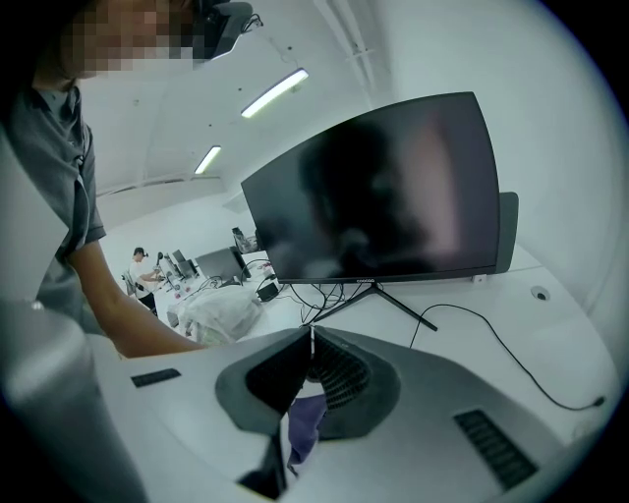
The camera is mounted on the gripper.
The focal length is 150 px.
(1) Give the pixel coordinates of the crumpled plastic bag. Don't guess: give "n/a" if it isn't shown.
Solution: (221, 317)
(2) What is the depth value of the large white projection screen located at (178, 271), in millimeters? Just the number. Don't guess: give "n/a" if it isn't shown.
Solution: n/a
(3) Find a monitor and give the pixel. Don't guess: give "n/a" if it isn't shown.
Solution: (384, 192)
